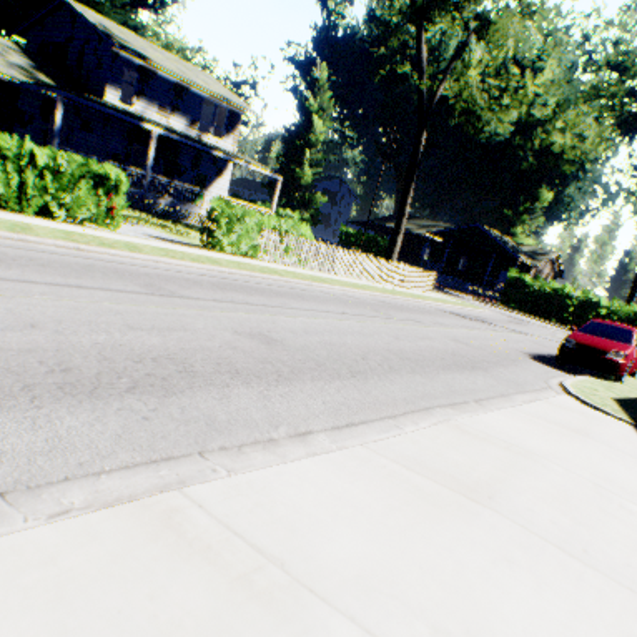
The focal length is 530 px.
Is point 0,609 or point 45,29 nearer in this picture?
point 0,609

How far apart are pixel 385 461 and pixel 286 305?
812 cm

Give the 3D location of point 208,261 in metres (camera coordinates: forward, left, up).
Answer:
(15.77, 3.11, 1.49)

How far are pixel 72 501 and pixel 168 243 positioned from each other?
15.5 m

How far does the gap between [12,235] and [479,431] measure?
31.5 ft

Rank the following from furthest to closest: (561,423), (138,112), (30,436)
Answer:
(138,112), (561,423), (30,436)

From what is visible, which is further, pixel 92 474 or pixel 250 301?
pixel 250 301

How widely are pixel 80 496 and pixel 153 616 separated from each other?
105 centimetres

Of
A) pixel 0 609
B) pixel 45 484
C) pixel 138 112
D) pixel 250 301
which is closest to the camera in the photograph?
pixel 0 609

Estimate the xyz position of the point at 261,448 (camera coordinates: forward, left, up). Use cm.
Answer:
(427, 46, -108)

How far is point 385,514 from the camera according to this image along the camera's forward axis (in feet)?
12.0

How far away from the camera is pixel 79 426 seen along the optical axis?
3833 millimetres

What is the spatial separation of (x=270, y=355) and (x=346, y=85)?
81.6 metres

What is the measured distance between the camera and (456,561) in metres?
3.22

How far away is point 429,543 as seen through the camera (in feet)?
11.1

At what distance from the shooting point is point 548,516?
14.2 ft

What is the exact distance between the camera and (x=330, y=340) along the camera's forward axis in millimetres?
9765

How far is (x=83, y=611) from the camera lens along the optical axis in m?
2.12

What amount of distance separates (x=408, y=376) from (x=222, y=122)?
35571 mm

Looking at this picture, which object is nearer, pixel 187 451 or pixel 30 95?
pixel 187 451

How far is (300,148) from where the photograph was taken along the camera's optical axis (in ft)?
214

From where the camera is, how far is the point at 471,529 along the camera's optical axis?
3713 millimetres

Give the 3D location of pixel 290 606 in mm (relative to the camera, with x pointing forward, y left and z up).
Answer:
(2455, 140, -1430)
